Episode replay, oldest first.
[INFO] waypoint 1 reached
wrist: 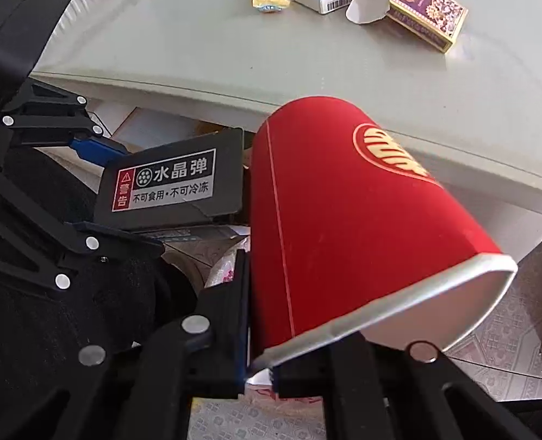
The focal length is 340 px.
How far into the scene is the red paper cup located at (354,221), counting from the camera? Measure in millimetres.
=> About 78 mm
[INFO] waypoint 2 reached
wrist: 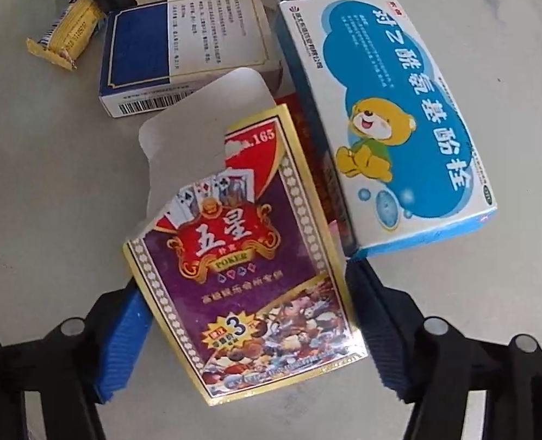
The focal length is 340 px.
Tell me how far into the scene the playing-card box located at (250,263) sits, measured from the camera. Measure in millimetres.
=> About 95 mm
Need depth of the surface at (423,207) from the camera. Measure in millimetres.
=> About 98 mm
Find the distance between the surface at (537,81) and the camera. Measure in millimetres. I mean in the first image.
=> About 208 mm
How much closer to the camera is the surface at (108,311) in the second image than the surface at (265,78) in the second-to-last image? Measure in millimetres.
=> 176 mm
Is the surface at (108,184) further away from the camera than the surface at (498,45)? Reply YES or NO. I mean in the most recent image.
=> NO
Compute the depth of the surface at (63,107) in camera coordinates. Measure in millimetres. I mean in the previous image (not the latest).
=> About 173 mm
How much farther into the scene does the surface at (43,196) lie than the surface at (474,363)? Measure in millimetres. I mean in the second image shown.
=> About 65 mm
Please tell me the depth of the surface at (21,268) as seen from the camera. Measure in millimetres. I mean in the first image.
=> About 115 mm
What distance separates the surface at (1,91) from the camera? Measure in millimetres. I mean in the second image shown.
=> About 144 mm
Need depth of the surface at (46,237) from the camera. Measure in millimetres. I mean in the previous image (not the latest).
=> About 129 mm
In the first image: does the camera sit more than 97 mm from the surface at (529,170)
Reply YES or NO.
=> YES
